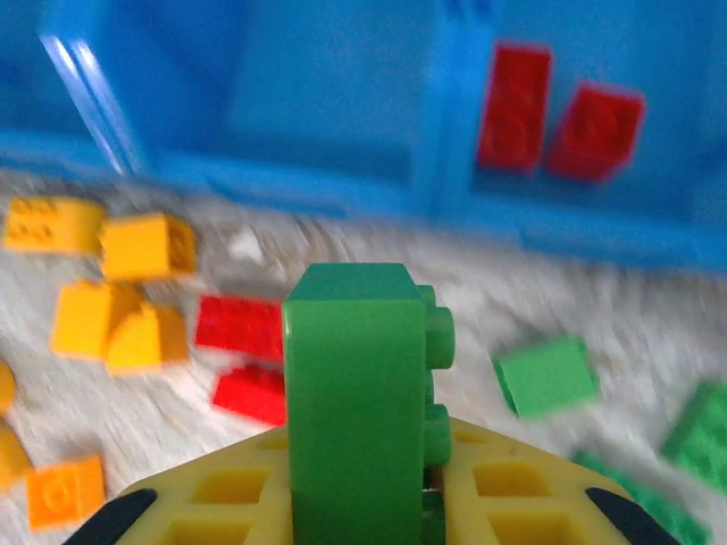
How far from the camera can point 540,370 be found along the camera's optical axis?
0.700ft

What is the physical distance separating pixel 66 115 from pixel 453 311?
0.286 meters

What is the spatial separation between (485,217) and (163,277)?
18.4 centimetres

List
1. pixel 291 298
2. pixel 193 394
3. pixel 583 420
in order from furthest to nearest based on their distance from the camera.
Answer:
1. pixel 193 394
2. pixel 583 420
3. pixel 291 298

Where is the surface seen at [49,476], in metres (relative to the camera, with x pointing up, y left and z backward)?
(-0.114, 0.176, -0.246)

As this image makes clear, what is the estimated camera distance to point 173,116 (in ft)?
0.746

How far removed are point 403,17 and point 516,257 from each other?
0.541 ft

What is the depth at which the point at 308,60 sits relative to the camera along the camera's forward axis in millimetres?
280

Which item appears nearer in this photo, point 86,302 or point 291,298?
point 291,298

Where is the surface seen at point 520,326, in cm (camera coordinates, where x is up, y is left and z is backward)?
(-3.0, -8.7, -24.7)

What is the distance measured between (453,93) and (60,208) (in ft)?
0.810

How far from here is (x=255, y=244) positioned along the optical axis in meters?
0.271

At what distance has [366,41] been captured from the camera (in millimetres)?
277

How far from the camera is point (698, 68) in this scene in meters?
0.250

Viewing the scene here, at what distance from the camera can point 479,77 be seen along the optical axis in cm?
15.2

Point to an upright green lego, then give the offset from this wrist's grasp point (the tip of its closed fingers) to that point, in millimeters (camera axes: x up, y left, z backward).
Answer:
[353,363], offset (22, 3, 29)

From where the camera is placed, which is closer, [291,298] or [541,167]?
[291,298]

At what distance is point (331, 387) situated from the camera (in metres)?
0.064
